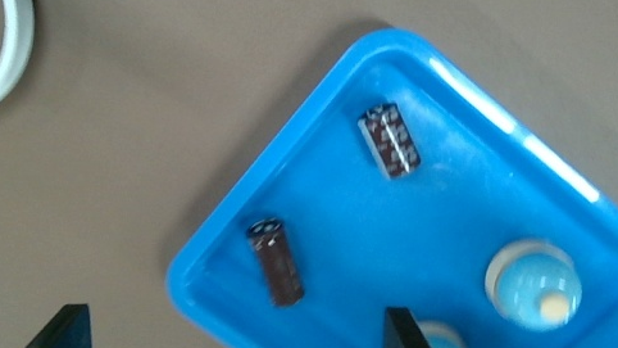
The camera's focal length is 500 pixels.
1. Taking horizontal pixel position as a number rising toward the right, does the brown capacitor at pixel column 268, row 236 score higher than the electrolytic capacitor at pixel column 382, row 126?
no
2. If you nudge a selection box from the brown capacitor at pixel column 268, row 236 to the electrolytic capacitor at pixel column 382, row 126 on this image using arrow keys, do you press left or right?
right
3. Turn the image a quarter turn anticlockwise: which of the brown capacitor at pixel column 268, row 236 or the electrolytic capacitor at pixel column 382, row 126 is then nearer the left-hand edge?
the electrolytic capacitor
